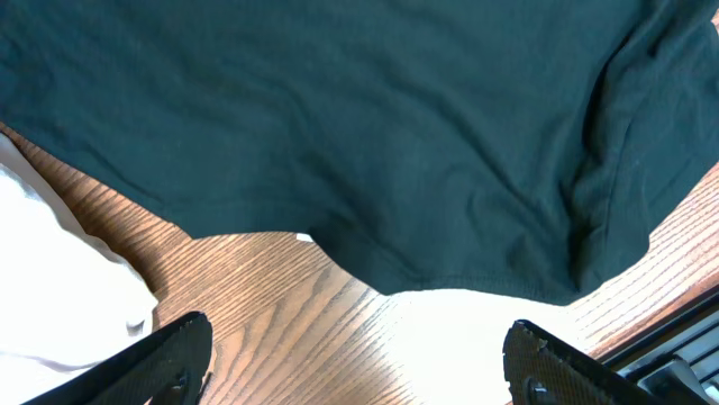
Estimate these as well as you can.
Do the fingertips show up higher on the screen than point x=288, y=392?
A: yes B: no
A
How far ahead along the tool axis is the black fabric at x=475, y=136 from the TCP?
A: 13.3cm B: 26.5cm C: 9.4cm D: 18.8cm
D
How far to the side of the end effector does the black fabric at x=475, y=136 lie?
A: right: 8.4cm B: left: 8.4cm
A
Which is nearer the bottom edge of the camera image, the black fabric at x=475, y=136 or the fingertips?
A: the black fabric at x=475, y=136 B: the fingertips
B
